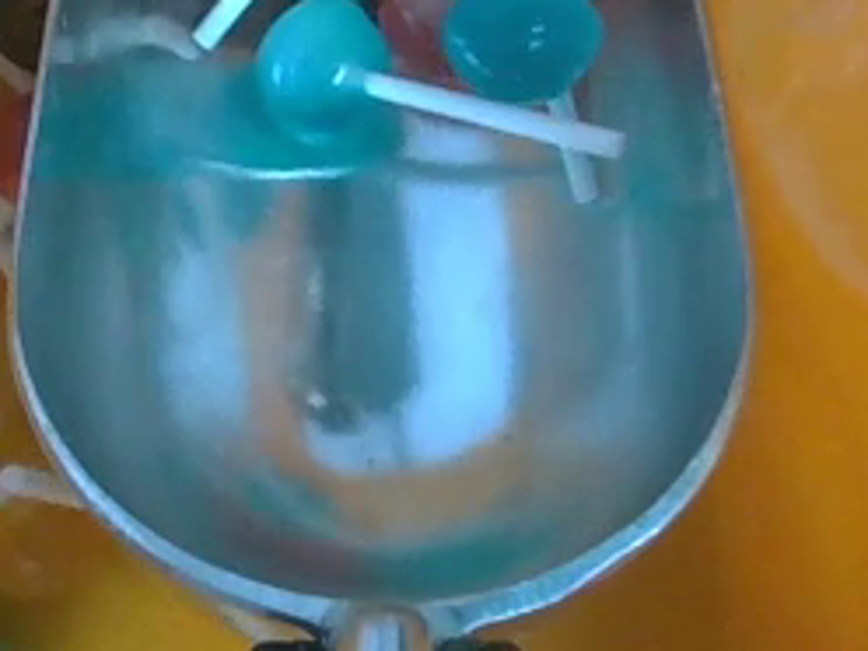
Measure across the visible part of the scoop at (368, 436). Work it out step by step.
Actual size ~ 5.6 cm
Opposite edges: (17, 374), (692, 495)
Size in pixels = sqrt((692 - 17)**2 + (495 - 374)**2) = 686 px
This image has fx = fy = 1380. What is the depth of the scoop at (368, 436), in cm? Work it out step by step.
Depth = focal length * actual size / size in pixels = 1380 * 5.6 / 686 = 11.3 cm
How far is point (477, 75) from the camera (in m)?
0.13
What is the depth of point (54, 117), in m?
0.13
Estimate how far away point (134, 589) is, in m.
0.15
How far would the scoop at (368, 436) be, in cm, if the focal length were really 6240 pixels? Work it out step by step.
Depth = focal length * actual size / size in pixels = 6240 * 5.6 / 686 = 50.9 cm
